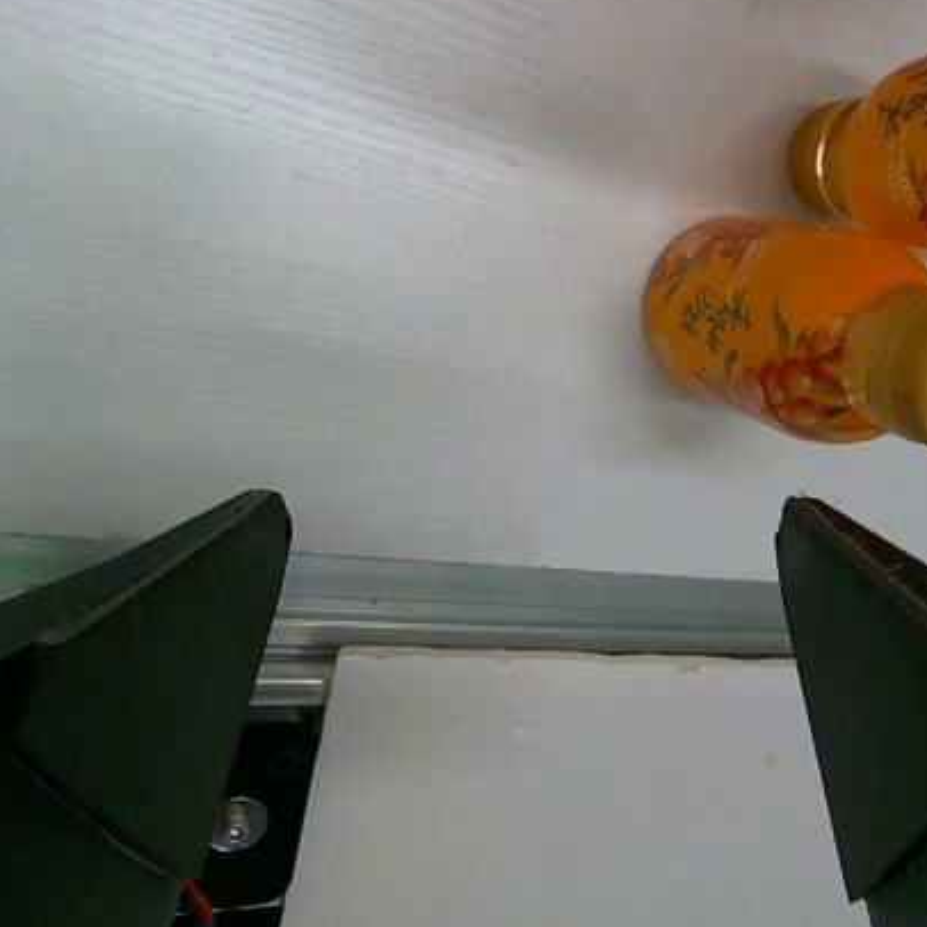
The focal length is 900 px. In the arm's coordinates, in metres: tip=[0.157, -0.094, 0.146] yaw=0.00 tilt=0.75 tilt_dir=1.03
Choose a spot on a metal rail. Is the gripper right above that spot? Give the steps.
Metal rail: pixel (535, 597)
Where the gripper would land: (350, 360)
Offset right in the picture ≈ 0.060 m
Offset up in the picture ≈ -0.092 m
Picture right, in the arm's axes = (cos(yaw), sin(yaw)) = (cos(0.00), sin(0.00)) = (1.000, 0.000)
Picture up, in the arm's axes = (-sin(yaw), cos(yaw)) = (0.000, 1.000)
Move = offset right * picture right + offset up * picture up = 0.060 * (1.000, 0.000) + (-0.092) * (0.000, 1.000) = (0.060, -0.092) m
Target = tip + move = (0.157, -0.094) + (0.060, -0.092) = (0.217, -0.186) m
Distance to move = sqrt(0.060^2 + (-0.092)^2) = 0.110 m
Lined up (within 0.02 m)? 0.110 >= 0.02, so no
